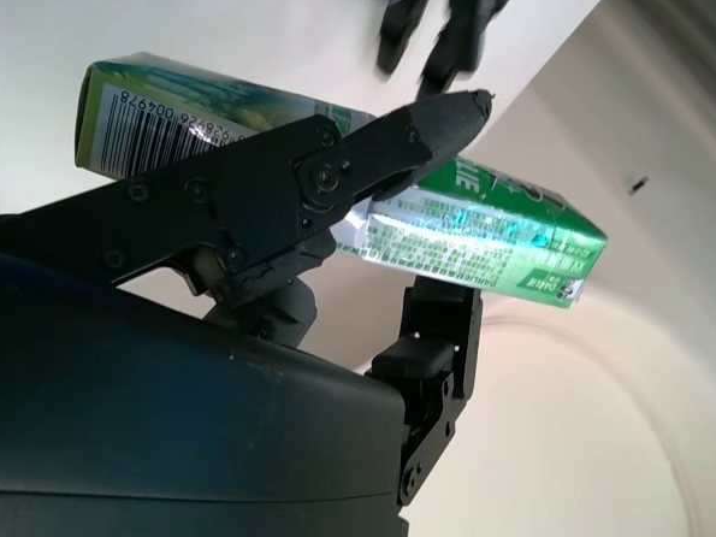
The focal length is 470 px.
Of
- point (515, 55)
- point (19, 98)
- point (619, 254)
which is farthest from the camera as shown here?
point (619, 254)

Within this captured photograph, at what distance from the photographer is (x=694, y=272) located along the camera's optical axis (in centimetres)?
116.3

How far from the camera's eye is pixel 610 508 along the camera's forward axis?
73.0 centimetres

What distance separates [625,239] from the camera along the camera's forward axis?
3.824ft

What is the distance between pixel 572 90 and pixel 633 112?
18.1 centimetres

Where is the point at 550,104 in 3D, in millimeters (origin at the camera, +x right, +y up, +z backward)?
(522, 445, -1260)

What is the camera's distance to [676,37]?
130.7 cm

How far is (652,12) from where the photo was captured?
1315mm

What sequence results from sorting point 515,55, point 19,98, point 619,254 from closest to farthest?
point 19,98 → point 515,55 → point 619,254

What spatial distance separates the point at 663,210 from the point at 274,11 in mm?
1212

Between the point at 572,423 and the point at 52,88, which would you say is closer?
the point at 52,88

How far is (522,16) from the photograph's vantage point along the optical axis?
0.535 meters

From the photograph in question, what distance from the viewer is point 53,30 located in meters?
0.282

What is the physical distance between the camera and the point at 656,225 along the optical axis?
1194 mm

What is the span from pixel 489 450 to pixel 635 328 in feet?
1.132

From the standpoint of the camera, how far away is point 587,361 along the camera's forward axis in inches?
30.06

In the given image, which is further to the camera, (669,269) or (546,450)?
(669,269)

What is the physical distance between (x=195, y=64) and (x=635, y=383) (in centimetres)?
80.4

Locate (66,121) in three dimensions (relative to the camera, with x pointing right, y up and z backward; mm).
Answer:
(-208, 106, -342)

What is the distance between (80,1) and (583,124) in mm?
1264

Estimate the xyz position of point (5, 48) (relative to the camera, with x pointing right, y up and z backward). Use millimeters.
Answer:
(-203, 126, -276)

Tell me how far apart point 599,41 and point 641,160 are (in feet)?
1.204

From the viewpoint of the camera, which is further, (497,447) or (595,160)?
(595,160)
